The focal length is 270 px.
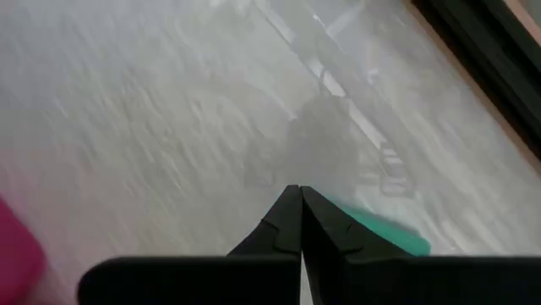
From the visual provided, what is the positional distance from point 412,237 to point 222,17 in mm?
179

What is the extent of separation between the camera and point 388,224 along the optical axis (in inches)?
6.55

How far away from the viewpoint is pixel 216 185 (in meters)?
0.18

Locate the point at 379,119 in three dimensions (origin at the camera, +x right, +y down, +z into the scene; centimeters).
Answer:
(6.4, -2.0, 16.2)

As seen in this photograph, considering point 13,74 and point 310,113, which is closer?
point 310,113

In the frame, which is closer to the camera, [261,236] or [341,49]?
[261,236]

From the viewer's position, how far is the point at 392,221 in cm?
16.6

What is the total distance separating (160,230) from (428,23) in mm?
214

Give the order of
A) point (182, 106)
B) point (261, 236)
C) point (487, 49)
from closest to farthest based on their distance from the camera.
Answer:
point (261, 236) → point (487, 49) → point (182, 106)

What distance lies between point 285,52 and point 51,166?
0.635 feet

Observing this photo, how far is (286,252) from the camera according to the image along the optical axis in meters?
0.06

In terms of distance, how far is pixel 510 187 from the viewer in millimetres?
153

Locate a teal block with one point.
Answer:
(389, 233)

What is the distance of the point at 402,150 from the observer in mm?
161

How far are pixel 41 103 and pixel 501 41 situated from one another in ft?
0.97

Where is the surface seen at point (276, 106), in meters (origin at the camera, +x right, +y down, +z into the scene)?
(0.004, -0.029, 0.172)

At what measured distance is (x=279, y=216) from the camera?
77mm

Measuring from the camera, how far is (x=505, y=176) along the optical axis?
0.15 meters
